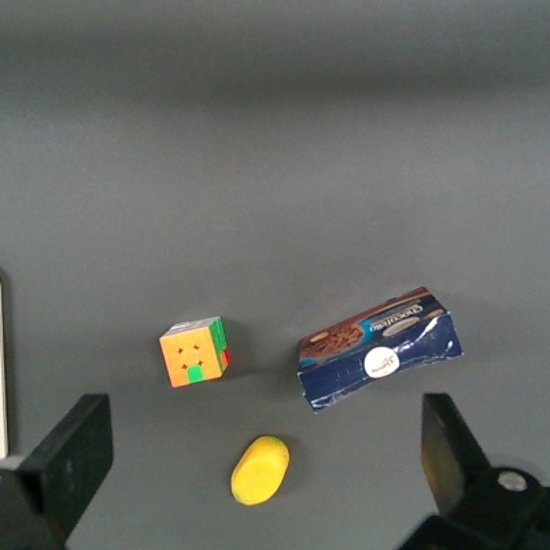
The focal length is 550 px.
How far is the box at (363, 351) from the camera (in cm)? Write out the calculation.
True size ≈ 15.3 cm
Edges: (299, 377), (451, 317)
Apparent size = √((451 - 299)² + (377 - 317)²) = 163 px
Depth = focal length × true size / apparent size = 550 × 15.3 / 163 = 51.6 cm
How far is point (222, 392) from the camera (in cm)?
62.6
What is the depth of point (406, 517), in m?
0.649
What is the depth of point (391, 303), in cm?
60.1
